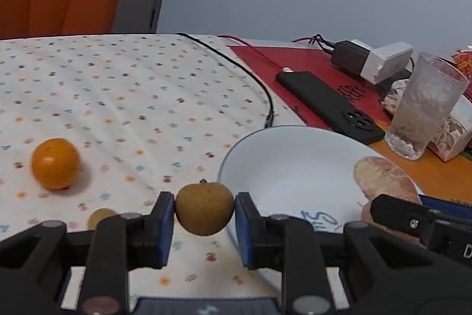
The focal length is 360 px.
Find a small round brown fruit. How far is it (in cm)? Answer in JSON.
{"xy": [203, 207], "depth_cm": 14.6}
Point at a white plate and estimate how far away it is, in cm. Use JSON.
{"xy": [278, 165], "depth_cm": 32.0}
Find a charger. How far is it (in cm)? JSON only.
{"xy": [371, 58], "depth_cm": 54.5}
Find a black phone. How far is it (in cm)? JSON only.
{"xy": [332, 107], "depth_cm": 46.5}
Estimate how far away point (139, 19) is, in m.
2.016
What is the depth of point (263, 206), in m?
0.288
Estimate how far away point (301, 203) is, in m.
0.301
